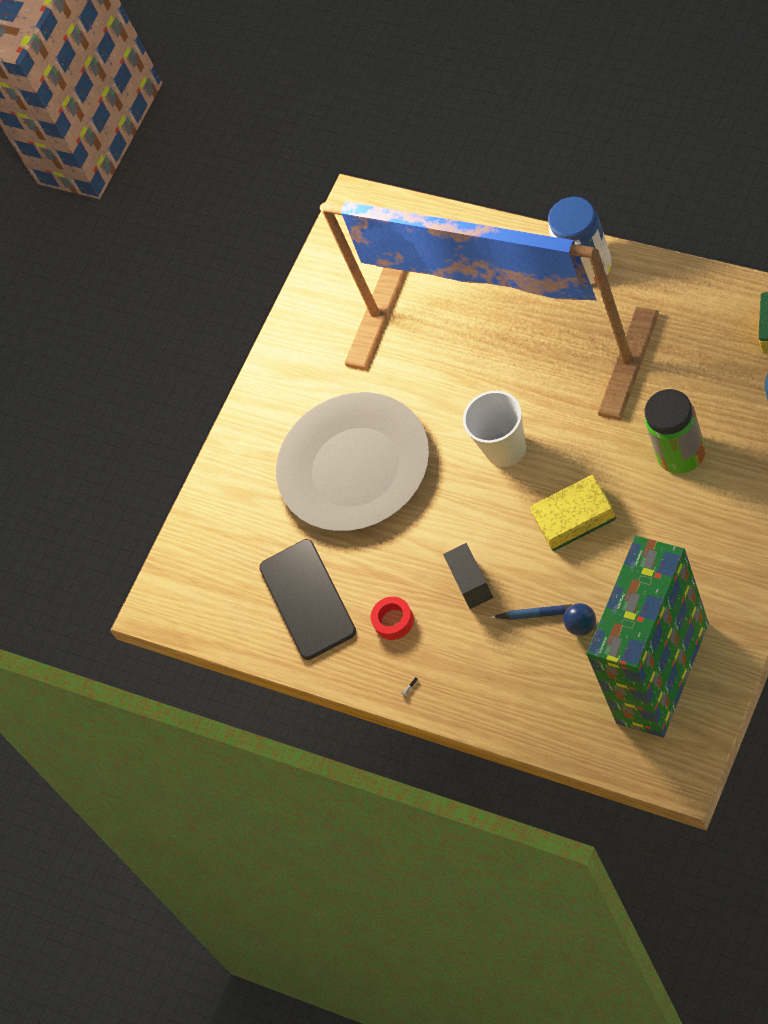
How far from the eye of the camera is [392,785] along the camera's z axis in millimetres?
2635

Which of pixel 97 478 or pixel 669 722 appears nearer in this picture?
pixel 669 722

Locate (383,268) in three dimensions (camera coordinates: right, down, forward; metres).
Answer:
(-0.001, -0.324, 3.407)

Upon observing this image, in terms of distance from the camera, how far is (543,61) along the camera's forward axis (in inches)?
180.38

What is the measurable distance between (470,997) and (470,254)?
3.178 ft

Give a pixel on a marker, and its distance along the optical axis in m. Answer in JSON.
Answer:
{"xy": [533, 612], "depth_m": 3.113}

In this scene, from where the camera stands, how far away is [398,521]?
3.233 metres

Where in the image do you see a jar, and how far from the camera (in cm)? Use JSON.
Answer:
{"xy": [674, 431], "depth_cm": 307.4}

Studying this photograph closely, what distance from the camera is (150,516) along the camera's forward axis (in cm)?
433.6

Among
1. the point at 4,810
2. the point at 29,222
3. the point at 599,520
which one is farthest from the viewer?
the point at 29,222

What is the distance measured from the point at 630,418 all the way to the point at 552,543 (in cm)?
20.3

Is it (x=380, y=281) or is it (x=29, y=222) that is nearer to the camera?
(x=380, y=281)

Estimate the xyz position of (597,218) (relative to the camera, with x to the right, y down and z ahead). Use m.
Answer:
(0.271, -0.372, 3.250)

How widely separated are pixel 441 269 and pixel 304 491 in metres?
0.340

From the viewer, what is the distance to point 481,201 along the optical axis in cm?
447.1

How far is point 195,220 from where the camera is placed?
15.119 feet

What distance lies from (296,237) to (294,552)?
1402mm

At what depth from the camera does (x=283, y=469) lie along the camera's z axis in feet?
10.793

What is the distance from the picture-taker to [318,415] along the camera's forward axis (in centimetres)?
331.7
